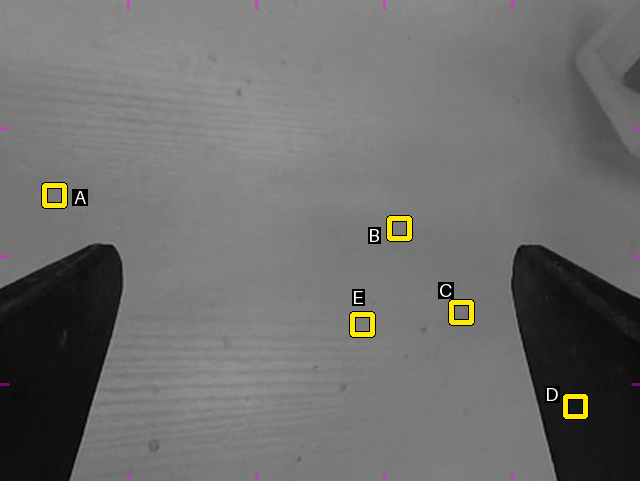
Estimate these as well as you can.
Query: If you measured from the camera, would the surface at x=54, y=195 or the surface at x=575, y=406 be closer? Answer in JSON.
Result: {"result": "surface at x=575, y=406"}
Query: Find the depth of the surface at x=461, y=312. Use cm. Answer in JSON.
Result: {"result_cm": 33.2}
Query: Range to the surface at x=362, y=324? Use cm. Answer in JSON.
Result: {"result_cm": 30.4}
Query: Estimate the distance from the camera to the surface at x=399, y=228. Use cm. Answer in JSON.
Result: {"result_cm": 31.2}
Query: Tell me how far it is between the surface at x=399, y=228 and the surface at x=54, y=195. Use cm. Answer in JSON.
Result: {"result_cm": 15.3}
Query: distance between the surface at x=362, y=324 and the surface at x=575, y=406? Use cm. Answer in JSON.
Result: {"result_cm": 19.2}
